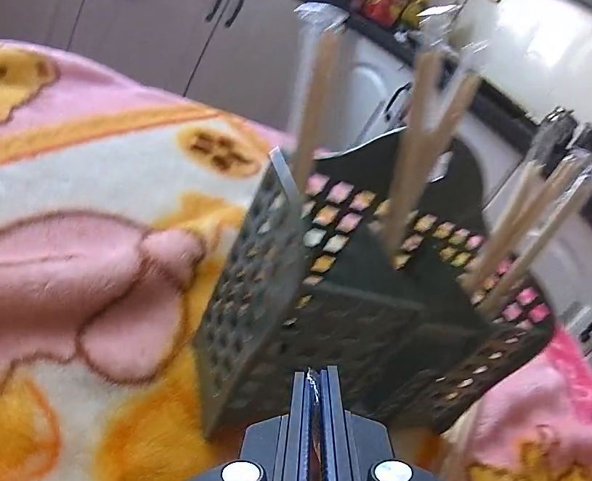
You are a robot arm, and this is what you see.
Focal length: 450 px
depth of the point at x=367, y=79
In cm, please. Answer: 131.2 centimeters
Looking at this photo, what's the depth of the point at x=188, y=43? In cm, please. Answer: 125.6 centimeters
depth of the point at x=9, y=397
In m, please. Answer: 0.165 meters
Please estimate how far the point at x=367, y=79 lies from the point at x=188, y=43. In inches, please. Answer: 21.9 inches
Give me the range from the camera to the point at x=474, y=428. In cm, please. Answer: 29.3 centimeters
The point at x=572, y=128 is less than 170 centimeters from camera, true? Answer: yes
